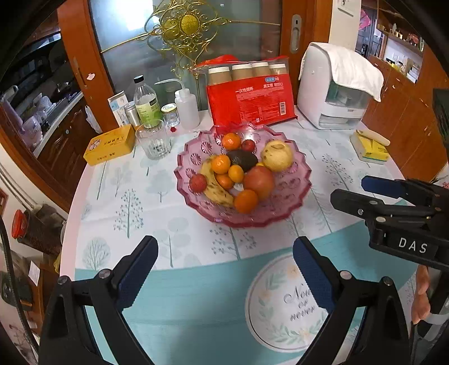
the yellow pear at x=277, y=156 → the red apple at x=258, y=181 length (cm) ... 6.3
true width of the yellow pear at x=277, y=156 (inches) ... 2.6
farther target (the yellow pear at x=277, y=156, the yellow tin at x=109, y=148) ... yellow tin
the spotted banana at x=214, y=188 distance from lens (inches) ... 12.8
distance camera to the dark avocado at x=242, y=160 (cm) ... 36.8
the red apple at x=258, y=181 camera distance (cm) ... 32.1
